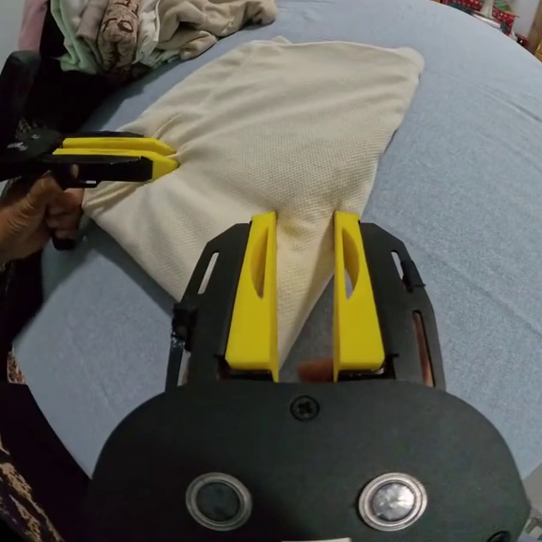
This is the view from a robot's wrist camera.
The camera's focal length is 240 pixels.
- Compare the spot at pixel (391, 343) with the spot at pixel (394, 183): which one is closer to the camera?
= spot at pixel (391, 343)
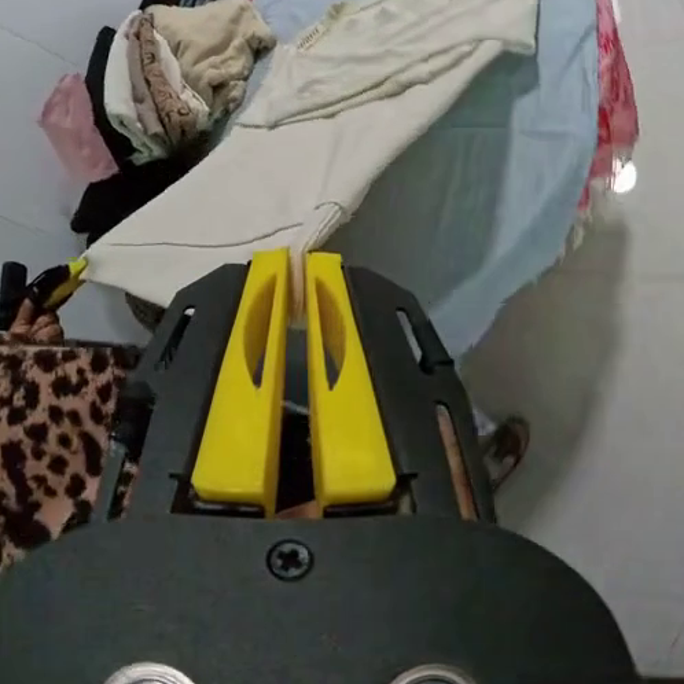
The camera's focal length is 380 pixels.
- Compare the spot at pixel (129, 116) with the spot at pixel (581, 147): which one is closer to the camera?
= spot at pixel (581, 147)
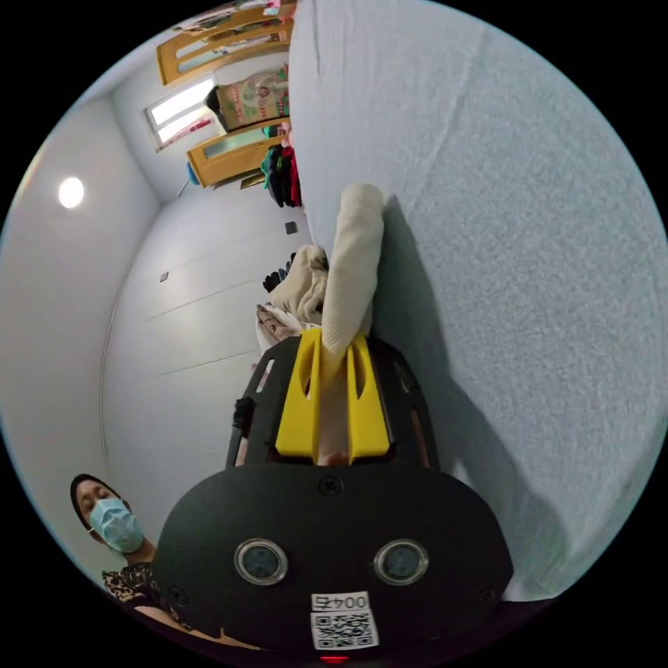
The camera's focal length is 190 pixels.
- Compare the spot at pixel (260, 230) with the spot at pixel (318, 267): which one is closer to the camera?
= spot at pixel (318, 267)
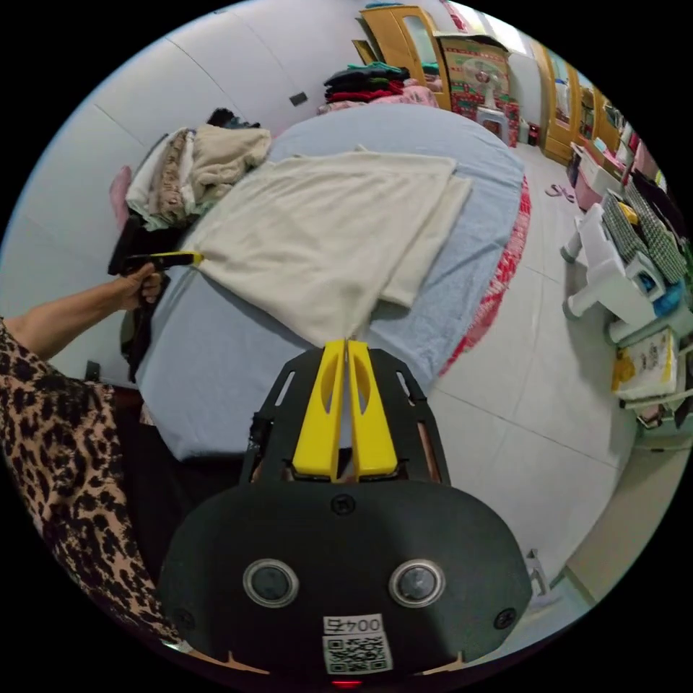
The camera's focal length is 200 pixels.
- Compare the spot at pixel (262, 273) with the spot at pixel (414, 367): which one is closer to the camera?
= spot at pixel (414, 367)
